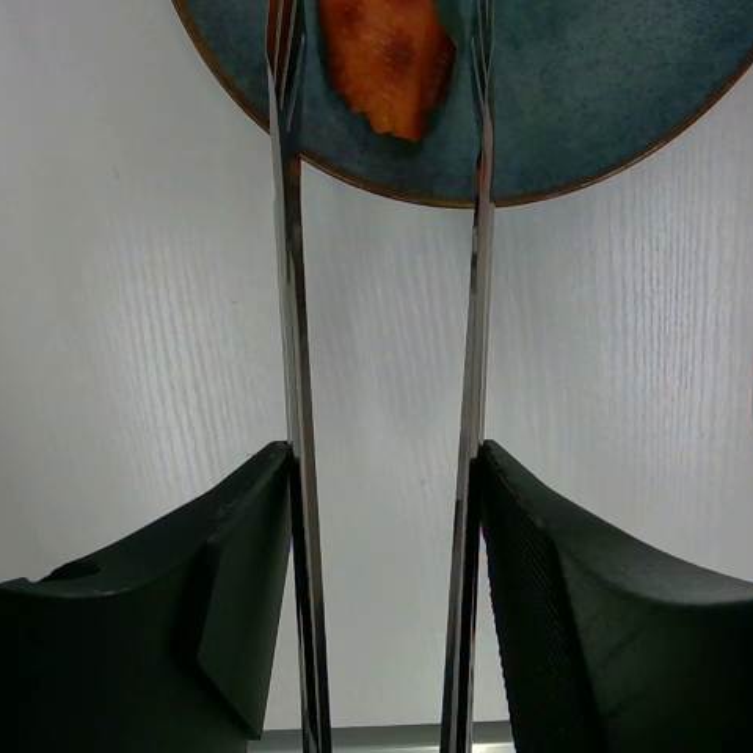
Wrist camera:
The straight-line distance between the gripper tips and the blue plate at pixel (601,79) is 15.1 cm.
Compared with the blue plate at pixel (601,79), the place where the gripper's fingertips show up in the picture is lower.
